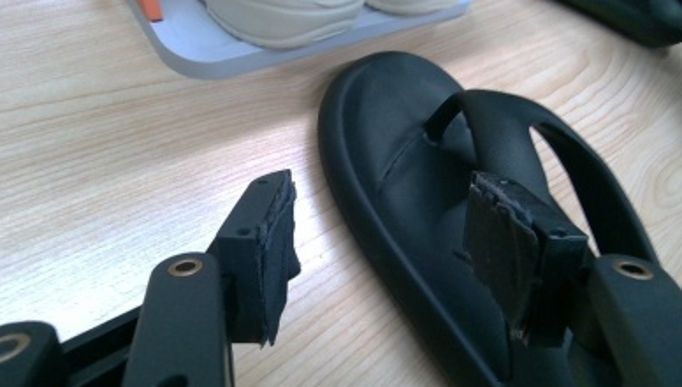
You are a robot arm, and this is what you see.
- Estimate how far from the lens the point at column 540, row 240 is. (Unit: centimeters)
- I'd say 7.4 cm.
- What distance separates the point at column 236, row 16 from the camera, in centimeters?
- 18.6 cm.
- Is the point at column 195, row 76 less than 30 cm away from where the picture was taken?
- yes
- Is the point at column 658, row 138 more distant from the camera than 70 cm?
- no
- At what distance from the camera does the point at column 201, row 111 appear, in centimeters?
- 18.5 cm or so.
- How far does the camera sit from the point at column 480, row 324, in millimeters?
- It's roughly 154 mm from the lens.
